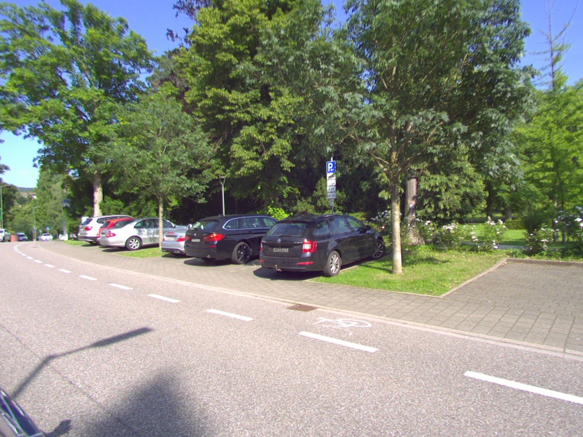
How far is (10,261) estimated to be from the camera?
51.2 feet

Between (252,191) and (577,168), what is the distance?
17761mm

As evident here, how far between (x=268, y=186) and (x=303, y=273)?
18112 mm

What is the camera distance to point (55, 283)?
9.72m

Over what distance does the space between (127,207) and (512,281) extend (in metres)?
29.7

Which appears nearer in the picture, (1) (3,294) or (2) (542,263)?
(1) (3,294)

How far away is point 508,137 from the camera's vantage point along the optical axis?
6770 mm

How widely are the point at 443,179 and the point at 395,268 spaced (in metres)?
13.1

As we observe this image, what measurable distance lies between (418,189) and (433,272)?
1324 cm

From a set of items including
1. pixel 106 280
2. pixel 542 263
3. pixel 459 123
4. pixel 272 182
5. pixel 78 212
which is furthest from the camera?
pixel 78 212

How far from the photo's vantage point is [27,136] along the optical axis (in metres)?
30.1

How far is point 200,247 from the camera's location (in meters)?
11.2

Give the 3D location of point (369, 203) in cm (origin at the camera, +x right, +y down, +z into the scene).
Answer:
(539, -103, 2575)

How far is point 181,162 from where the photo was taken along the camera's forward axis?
49.3ft

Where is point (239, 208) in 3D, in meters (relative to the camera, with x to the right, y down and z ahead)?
(-6.06, -1.12, 43.96)

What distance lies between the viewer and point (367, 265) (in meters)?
10.1

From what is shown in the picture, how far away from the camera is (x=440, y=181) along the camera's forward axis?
1953 cm

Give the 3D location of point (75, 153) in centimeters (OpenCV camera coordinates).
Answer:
(-1652, -487, 2936)

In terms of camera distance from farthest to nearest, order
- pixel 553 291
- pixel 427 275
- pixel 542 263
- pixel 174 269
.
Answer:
1. pixel 174 269
2. pixel 542 263
3. pixel 427 275
4. pixel 553 291

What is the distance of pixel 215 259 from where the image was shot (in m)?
11.0

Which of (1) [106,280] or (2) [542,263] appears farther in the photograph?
(1) [106,280]

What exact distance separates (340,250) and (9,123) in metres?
28.7
